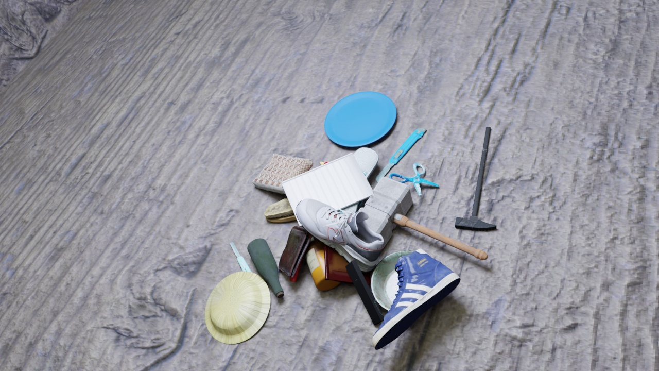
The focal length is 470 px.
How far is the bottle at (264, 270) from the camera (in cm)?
121.1
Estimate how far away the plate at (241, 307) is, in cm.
118.0
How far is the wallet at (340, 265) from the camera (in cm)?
113.2
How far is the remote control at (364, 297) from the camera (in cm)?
108.2
